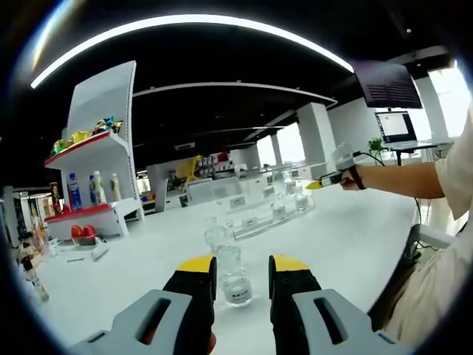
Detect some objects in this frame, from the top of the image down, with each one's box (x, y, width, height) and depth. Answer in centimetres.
clear bottle: [282, 172, 14, 23]; 56.9 cm
white bottle: [110, 173, 12, 28]; 74.0 cm
clear bottle: [294, 186, 15, 26]; 54.2 cm
clear glass jar: [214, 246, 39, 61]; 17.5 cm

